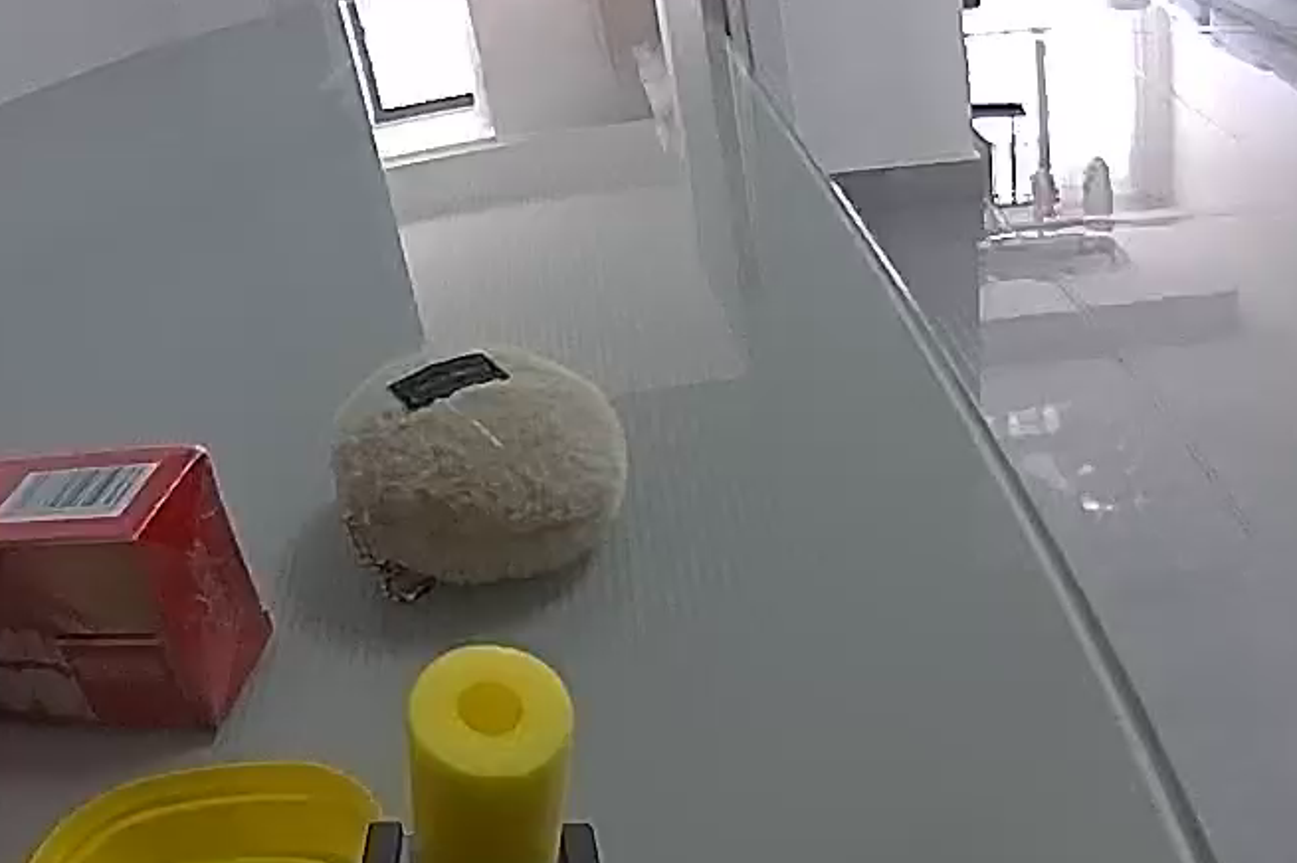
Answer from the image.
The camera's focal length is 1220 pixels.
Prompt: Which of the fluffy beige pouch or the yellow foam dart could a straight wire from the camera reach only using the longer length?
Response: The fluffy beige pouch.

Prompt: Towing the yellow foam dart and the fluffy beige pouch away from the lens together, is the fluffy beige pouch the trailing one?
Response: No.

